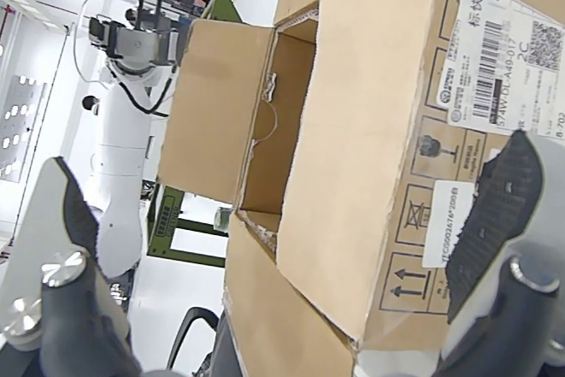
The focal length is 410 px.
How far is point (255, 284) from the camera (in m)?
0.376
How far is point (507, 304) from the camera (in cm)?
6.9
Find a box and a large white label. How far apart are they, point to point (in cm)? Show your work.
Box: pixel (330, 121), depth: about 28.8 cm
Large white label: pixel (516, 67), depth: about 23.5 cm
Gap across the image: about 11.1 cm
Depth gap = 28.8 - 23.5 = 5.3 cm
Total distance = sqrt(gap across the image^2 + depth gap^2) = sqrt(11.1^2 + 5.3^2) = 12.3 cm
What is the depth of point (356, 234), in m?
0.235
